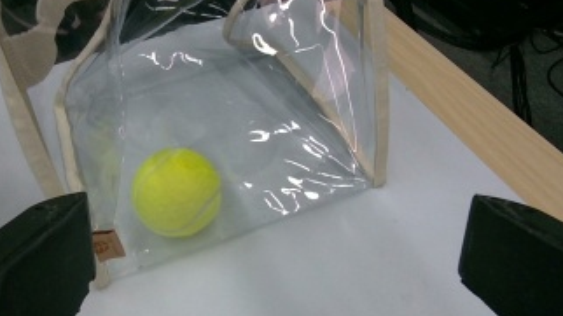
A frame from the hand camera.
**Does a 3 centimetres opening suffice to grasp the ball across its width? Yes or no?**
no

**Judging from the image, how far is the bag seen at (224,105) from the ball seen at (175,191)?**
15.7 centimetres

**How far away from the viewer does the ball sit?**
25.8 centimetres

